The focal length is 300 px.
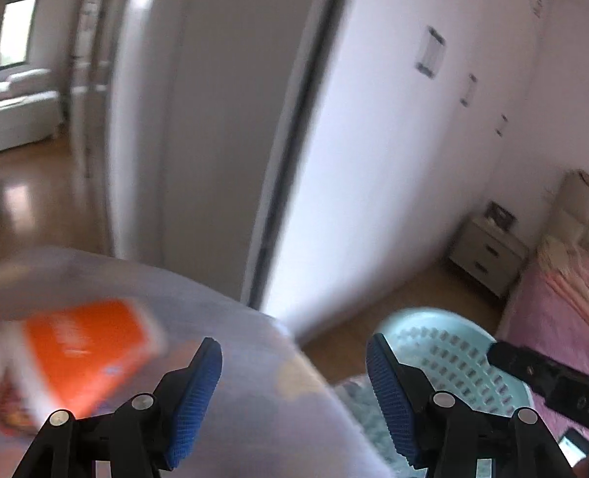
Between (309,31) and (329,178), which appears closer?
(309,31)

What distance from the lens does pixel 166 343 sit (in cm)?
22.3

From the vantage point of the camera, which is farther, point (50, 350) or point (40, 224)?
point (40, 224)

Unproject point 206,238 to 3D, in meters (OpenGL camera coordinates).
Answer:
(-0.239, 0.004, -0.791)

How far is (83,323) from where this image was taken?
0.154 m

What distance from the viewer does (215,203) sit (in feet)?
2.350

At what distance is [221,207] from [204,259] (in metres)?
0.207

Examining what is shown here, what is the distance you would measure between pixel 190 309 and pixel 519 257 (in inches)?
80.03

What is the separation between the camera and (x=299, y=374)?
0.234 meters

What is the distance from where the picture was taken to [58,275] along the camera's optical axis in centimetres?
23.0

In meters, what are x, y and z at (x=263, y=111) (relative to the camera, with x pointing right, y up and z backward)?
(-0.056, 0.236, -0.521)

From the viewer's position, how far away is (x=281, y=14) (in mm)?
434

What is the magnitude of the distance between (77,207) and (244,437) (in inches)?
79.84

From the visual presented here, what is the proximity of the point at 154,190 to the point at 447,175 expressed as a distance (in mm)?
1175

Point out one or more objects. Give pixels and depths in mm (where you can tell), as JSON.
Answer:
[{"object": "pink bed", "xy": [575, 318]}, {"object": "pale quilt", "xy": [246, 458], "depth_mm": 164}]

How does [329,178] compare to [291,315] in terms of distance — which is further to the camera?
[291,315]

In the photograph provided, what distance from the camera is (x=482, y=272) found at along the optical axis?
1766mm

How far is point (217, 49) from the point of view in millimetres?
598
